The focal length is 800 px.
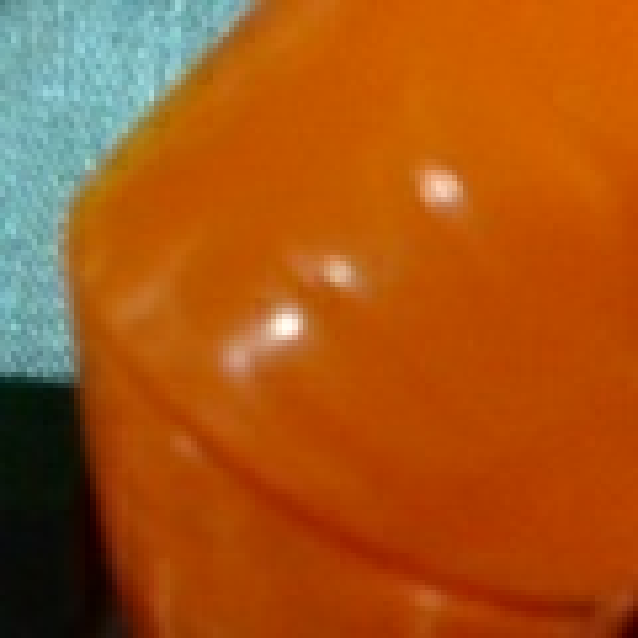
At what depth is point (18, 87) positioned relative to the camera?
126 millimetres

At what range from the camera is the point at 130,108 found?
0.12 metres

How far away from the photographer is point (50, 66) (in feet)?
0.41

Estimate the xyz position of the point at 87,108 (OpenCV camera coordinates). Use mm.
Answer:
(-40, -36, 125)

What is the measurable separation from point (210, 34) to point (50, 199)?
0.04m

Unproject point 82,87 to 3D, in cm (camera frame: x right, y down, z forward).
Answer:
(-4.0, -3.9, 12.5)

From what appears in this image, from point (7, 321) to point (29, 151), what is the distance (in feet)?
0.09

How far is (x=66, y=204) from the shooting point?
12.7 cm

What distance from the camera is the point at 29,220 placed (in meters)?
0.13

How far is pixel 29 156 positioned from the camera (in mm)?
126

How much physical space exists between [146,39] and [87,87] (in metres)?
0.01

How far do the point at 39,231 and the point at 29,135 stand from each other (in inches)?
0.57

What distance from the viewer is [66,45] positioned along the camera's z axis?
12.5 cm

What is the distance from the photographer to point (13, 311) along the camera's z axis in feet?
0.43

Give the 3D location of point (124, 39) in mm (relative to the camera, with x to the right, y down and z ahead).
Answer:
(-33, -46, 124)

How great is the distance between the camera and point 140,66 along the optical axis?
124 mm
